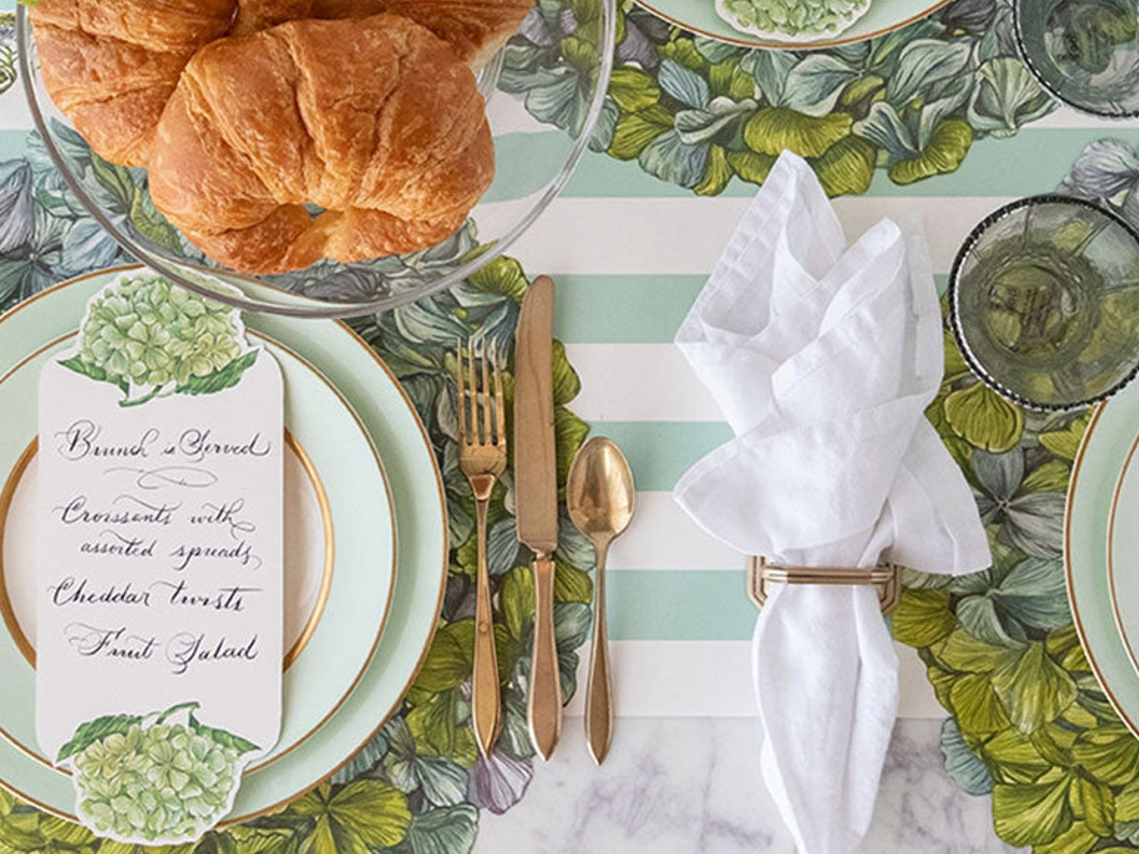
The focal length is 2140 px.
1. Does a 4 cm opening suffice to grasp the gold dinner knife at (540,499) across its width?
Yes.
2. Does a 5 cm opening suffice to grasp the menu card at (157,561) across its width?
No.
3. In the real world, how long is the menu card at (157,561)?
Approx. 25.9 cm.
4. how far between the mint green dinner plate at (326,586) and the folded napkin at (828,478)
Approx. 23.6 cm.
